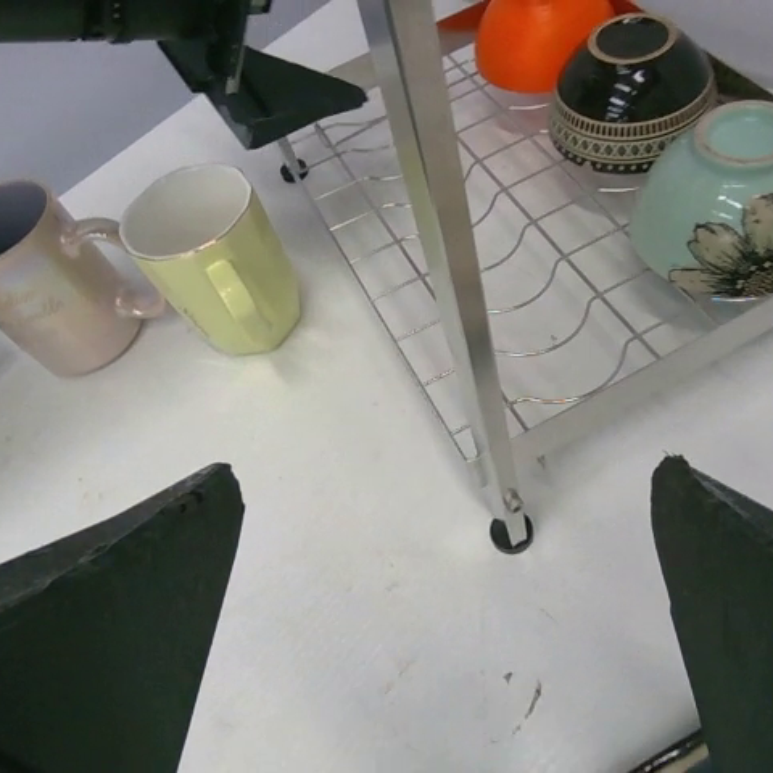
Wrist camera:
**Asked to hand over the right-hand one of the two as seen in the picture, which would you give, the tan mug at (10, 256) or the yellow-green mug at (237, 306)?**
the yellow-green mug

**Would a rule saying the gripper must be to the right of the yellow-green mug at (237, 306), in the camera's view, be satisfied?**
yes

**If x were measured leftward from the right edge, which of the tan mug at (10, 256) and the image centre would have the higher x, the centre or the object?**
the object

